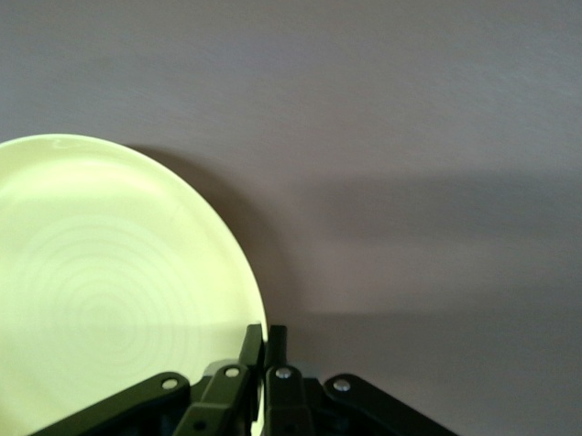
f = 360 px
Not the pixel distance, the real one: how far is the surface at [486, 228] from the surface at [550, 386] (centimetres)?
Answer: Roughly 8.7cm in a straight line.
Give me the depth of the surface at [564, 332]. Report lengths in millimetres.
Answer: Looks like 167mm.
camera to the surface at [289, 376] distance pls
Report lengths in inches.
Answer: It's 4.5in away.
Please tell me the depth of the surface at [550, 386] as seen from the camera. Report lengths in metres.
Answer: It's roughly 0.172m from the lens.
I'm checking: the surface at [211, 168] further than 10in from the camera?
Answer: no
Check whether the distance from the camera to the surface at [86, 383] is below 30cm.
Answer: yes
